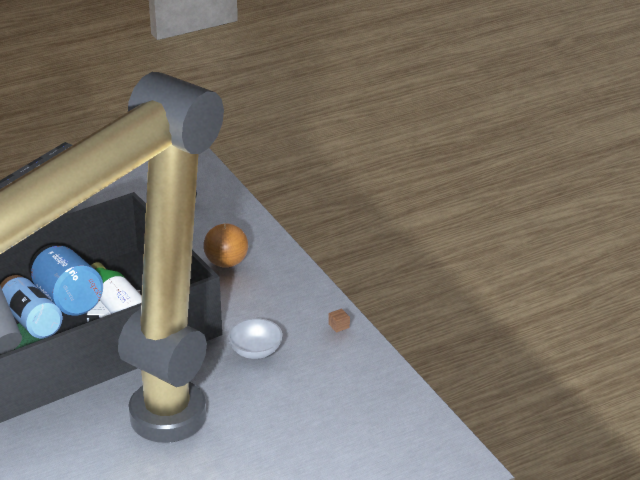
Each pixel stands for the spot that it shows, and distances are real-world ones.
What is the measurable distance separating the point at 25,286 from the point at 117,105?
236.4cm

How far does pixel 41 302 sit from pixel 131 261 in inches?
11.63

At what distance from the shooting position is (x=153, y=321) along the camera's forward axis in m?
2.06

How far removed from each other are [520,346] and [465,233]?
1.681 ft

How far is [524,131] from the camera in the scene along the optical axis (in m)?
4.49

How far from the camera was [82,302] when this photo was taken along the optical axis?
2.32 m

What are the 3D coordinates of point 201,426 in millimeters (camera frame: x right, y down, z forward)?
(-181, 284, 2175)

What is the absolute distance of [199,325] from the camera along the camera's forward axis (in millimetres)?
2326

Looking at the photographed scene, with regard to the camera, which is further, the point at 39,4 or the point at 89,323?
the point at 39,4

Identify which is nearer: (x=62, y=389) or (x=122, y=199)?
(x=62, y=389)

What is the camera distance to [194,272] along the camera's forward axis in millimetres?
2363

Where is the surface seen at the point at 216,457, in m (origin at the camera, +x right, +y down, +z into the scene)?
(-0.154, 0.324, 2.127)

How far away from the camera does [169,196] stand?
1.97 meters

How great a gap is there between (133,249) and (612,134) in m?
2.31

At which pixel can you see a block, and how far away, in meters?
(339, 320), 2.358 meters

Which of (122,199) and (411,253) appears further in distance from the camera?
(411,253)

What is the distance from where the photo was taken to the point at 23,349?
84.53 inches

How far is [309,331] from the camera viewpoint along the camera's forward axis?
7.787ft
